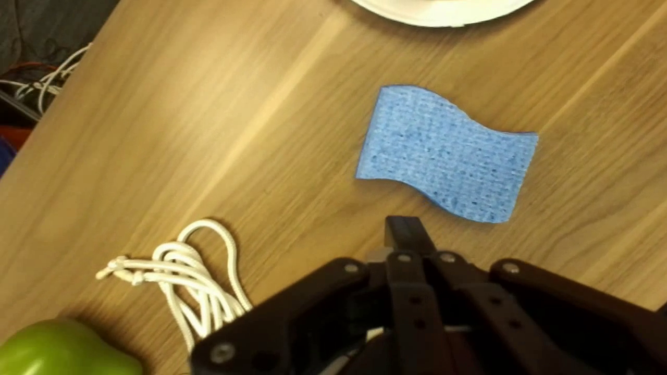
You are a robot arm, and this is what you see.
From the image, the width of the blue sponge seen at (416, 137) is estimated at 0.06m.
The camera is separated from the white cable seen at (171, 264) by 0.29m.
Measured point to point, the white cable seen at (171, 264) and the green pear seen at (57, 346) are 0.09m apart.
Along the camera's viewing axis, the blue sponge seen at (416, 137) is 0.26m out.
